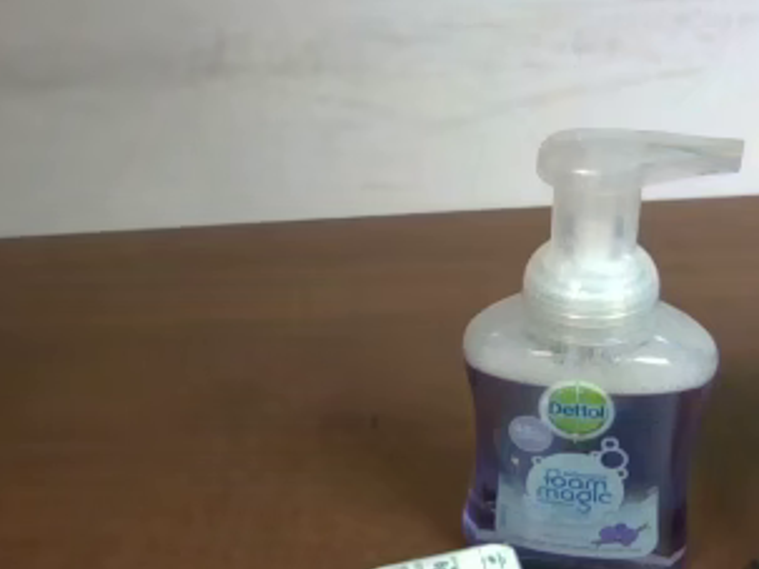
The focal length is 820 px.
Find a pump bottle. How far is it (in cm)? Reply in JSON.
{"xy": [594, 364], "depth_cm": 25.5}
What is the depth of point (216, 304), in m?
0.529
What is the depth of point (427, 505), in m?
0.350
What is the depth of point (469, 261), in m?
0.545
